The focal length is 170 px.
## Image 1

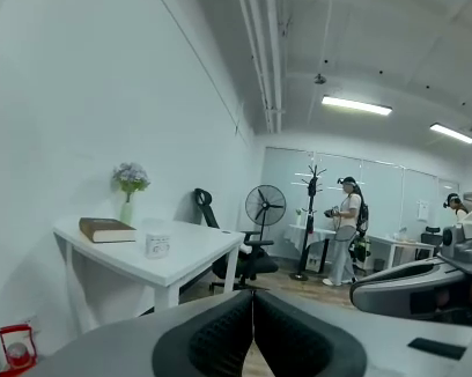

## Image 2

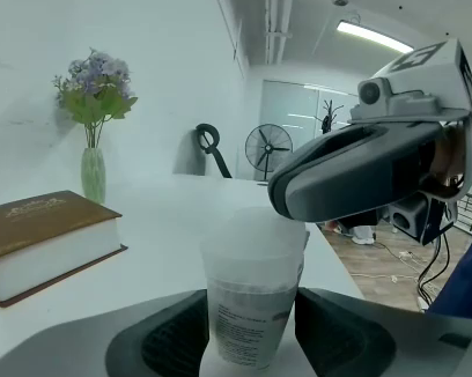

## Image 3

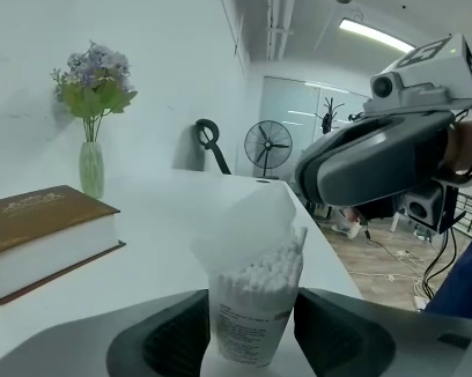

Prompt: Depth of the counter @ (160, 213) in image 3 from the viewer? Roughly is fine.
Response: 0.3 m

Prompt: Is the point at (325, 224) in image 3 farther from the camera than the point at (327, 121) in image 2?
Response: yes

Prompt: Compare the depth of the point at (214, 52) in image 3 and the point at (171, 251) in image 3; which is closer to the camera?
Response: the point at (171, 251) in image 3

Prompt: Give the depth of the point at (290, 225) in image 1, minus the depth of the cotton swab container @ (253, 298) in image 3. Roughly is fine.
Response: 3.1 m

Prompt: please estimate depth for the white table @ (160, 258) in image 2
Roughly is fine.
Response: 0.2 m

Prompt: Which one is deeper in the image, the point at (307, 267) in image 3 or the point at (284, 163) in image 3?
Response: the point at (284, 163) in image 3

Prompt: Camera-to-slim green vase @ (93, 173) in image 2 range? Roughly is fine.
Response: 0.3 m

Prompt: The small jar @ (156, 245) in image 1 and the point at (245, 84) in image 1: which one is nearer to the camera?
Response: the small jar @ (156, 245) in image 1

